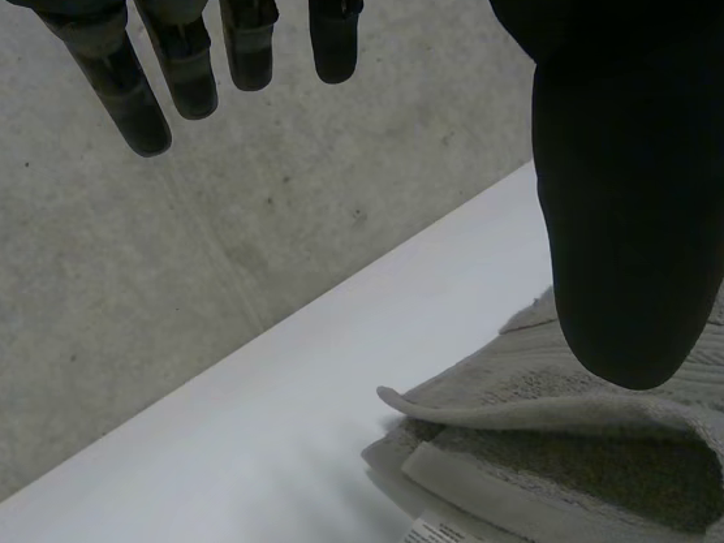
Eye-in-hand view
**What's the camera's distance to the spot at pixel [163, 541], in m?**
0.356 metres

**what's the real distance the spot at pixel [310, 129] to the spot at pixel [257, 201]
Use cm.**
13.2 centimetres

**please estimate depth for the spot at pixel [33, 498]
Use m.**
0.533 metres

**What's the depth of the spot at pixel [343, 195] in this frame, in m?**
0.755 metres

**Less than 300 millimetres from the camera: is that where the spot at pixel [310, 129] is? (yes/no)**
No

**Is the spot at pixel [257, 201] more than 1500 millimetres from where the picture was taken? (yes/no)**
No

